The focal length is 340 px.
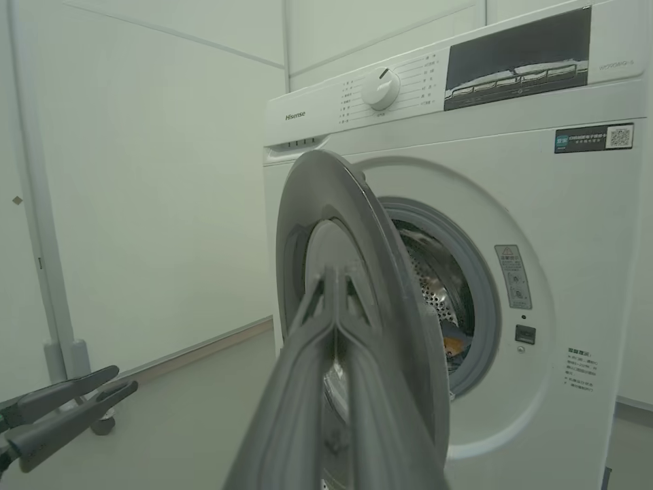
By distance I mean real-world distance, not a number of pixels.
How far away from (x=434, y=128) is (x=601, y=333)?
279 millimetres

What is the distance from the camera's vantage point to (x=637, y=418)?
2.774ft

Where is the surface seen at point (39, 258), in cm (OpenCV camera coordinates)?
(-82.5, 3.8, 92.3)

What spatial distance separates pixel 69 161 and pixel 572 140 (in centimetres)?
116.6

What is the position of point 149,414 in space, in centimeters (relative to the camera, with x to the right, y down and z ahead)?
(-54.1, 51.7, 99.7)

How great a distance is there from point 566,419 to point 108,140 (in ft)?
4.040

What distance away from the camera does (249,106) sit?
1306mm

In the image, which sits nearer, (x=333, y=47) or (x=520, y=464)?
(x=520, y=464)

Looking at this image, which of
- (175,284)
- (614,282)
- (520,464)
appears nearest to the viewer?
(614,282)

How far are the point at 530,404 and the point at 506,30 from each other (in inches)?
17.02

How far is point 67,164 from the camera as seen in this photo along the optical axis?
929mm

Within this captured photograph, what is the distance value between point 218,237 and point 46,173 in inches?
21.69

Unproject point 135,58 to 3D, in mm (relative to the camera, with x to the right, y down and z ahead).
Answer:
(-600, -586, 1011)

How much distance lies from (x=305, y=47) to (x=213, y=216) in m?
0.736

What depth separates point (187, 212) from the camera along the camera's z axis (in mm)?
1177

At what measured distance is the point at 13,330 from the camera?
90.2cm

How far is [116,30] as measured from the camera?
96.5 centimetres

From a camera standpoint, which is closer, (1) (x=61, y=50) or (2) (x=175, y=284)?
(1) (x=61, y=50)

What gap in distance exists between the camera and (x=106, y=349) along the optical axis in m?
1.053

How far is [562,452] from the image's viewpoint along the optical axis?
1.195ft

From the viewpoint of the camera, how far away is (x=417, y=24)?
3.126ft

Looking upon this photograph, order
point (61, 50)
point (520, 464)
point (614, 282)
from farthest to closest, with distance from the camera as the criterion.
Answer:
point (61, 50)
point (520, 464)
point (614, 282)

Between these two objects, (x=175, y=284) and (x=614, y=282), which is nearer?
(x=614, y=282)
